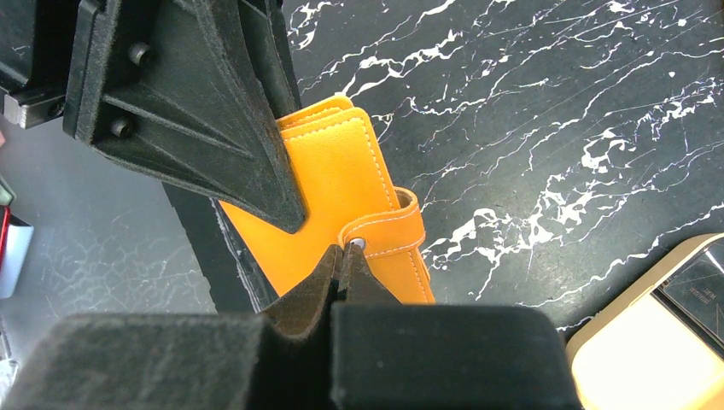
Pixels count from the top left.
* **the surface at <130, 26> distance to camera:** 0.10 meters.
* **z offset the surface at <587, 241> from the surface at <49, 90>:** 0.23 meters.
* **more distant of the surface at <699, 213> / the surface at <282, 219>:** The surface at <699, 213>.
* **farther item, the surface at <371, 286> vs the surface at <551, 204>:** The surface at <551, 204>.
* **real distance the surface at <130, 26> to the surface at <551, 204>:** 0.35 meters.
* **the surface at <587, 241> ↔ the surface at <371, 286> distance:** 0.32 meters.
